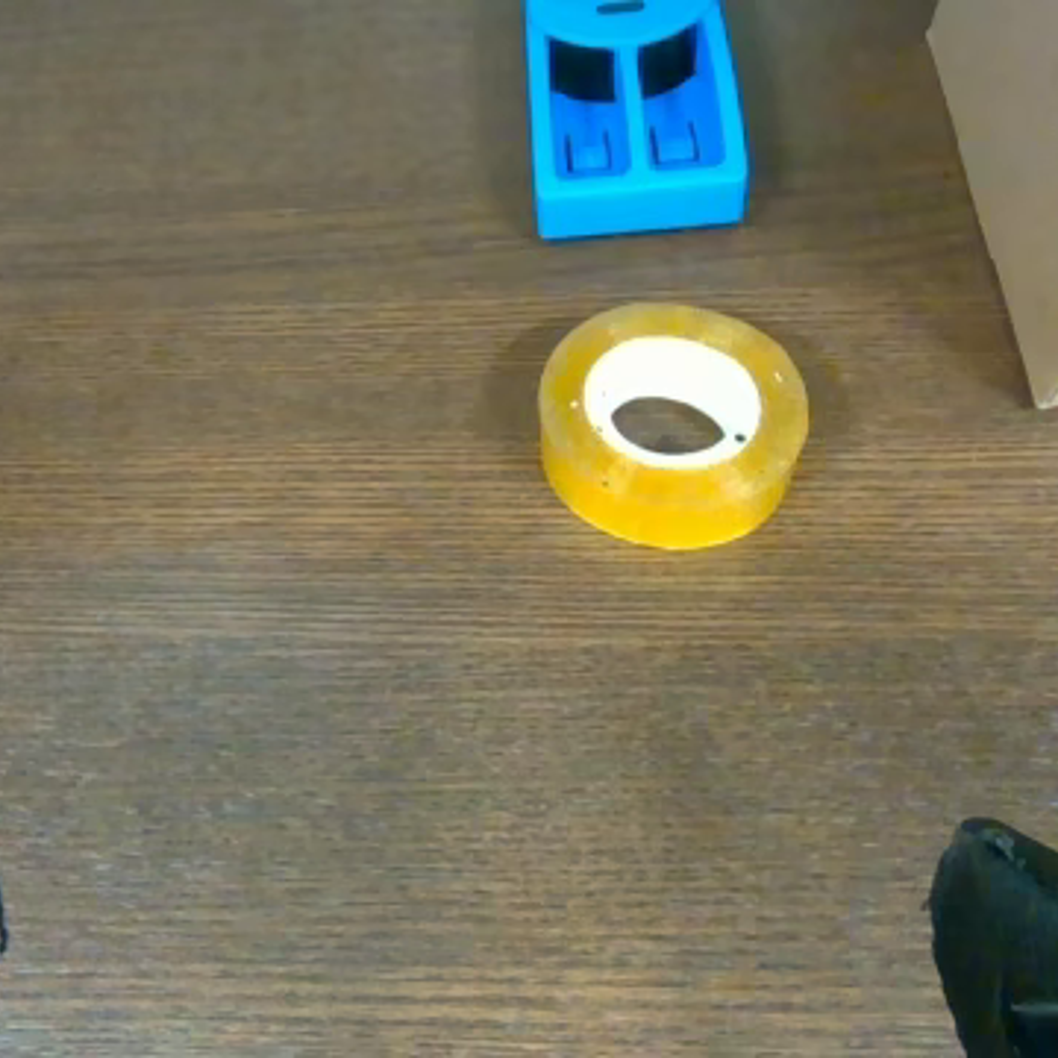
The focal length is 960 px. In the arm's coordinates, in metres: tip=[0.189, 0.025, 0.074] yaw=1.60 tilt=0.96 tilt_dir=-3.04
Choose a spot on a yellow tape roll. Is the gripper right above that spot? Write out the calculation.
Yellow tape roll: pixel (674, 421)
Spot straight below the gripper: (524, 952)
Error right in the image ≈ 0.037 m
Error up in the image ≈ 0.114 m
Image right, in the arm's axes = (cos(yaw), sin(yaw)) = (cos(1.60), sin(1.60)) = (-0.029, 1.000)
Image up, in the arm's axes = (-sin(yaw), cos(yaw)) = (-1.000, -0.029)
Move = error right × image right + error up × image up = 0.037 × (-0.029, 1.000) + 0.114 × (-1.000, -0.029) = (-0.115, 0.034) m
Goal = tip + move = (0.189, 0.025) + (-0.115, 0.034) = (0.074, 0.059) m
Length of the move = √((-0.115)² + 0.034²) = 0.120 m
Lined up (within 0.02 m)? 0.120 ≥ 0.02, so no
